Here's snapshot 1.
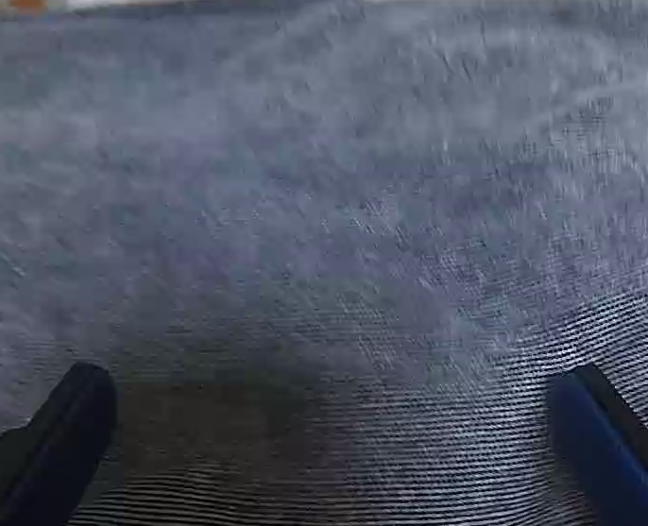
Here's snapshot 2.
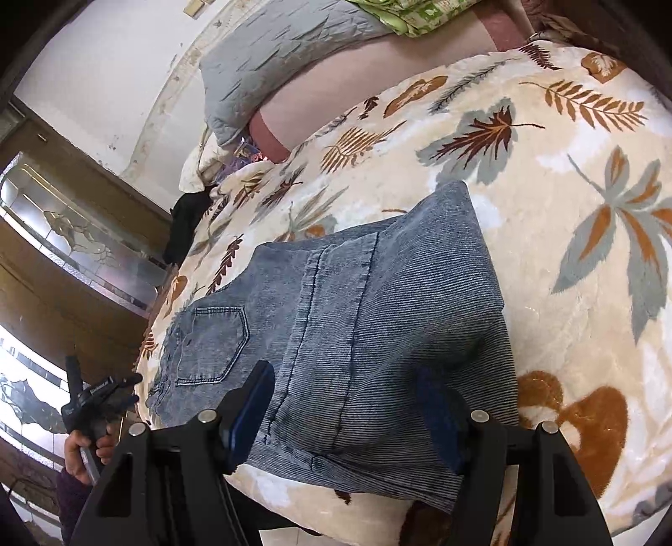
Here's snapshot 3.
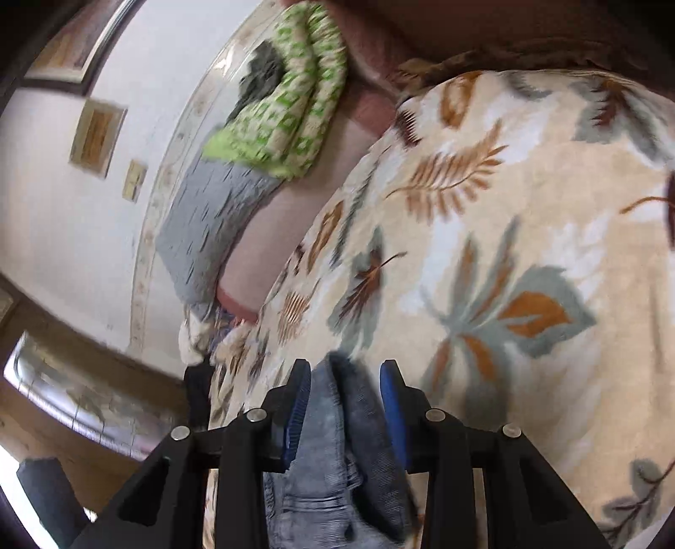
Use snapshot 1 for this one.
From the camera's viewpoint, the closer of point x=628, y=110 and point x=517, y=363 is point x=517, y=363.
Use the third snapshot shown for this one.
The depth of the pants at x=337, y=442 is 18.0 cm.
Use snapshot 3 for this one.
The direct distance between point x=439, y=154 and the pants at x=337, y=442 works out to 34.9 cm.
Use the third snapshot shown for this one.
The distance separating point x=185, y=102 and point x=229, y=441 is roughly 105.5 cm.
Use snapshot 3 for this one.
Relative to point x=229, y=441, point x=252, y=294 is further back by 71.5 cm.
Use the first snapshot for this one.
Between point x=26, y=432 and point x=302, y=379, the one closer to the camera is point x=26, y=432.
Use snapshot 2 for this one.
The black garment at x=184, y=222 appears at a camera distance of 80.2 cm.
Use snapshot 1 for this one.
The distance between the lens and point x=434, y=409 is 11.8 cm.
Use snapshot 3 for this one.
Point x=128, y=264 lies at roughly 93.6 cm from the camera.
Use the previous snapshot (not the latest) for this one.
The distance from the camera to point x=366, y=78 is 43.9 cm.
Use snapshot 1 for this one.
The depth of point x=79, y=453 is 9.5 cm.
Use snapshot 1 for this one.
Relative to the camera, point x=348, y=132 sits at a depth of 16.1 cm.
